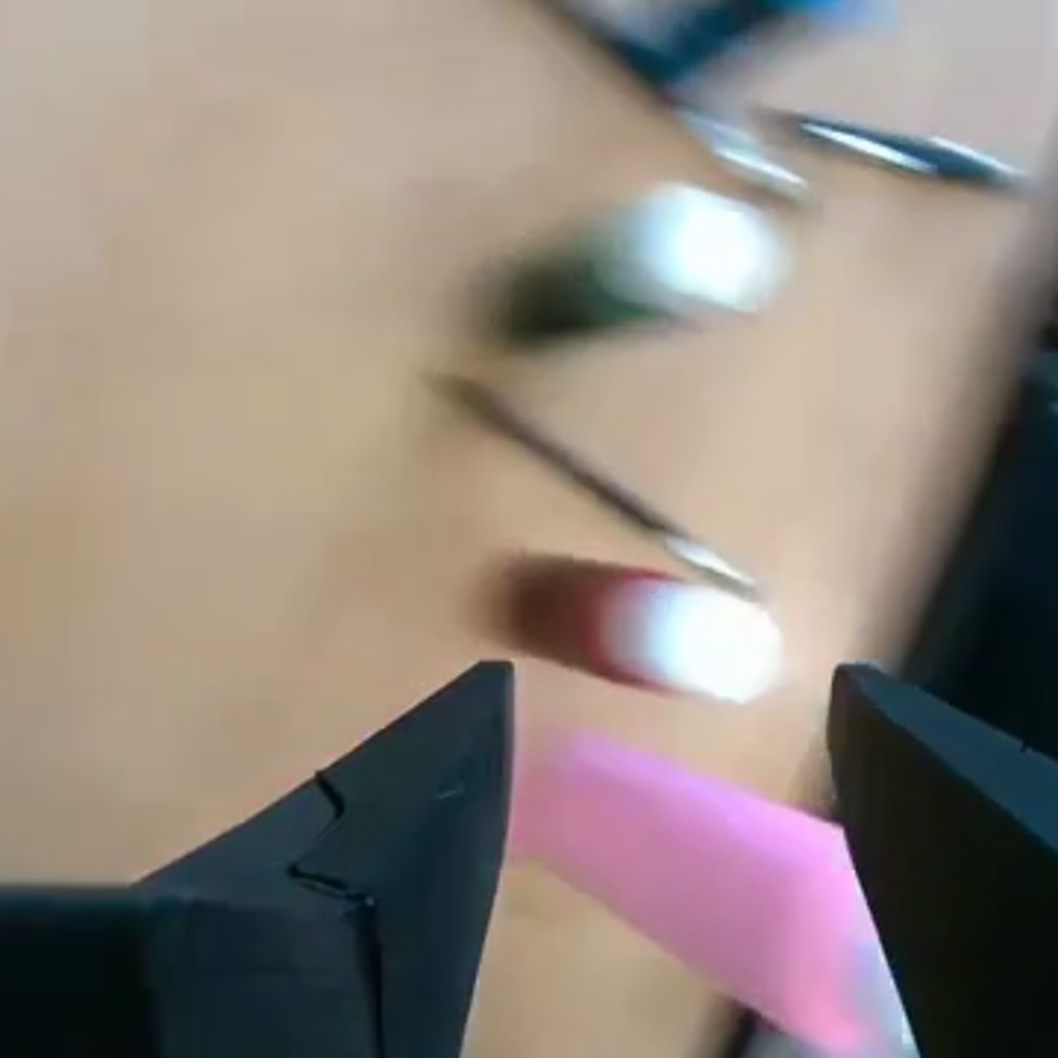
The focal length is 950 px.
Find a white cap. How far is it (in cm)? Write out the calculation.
Position in the image: (695, 636)
Endpoints: (682, 693), (702, 586)
Apparent size = √((702 - 682)² + (693 - 586)²) = 109 px
True size ≈ 2.8 cm
Depth = focal length × true size / apparent size = 950 × 2.8 / 109 = 24.4 cm
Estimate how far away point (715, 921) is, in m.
0.236
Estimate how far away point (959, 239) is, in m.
0.427
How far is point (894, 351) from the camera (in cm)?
40.8
